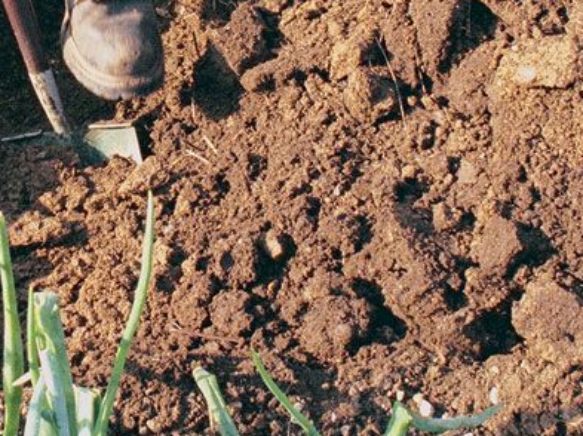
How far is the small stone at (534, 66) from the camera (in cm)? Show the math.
Opposite edges: (499, 64), (582, 64)
Actual size ≈ 14.2 cm
Size in the image = 582 - 499 = 83 px
Focal length ≈ 1520 px
Distance from the camera = focal length · actual size / size in the image = 1520 · 14.2 / 83 = 260.0 cm
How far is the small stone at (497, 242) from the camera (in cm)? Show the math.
Opposite edges: (497, 215), (497, 277)
Actual size ≈ 9.8 cm
Size in the image = 277 - 215 = 62 px
Distance from the camera = focal length · actual size / size in the image = 1520 · 9.8 / 62 = 240.3 cm
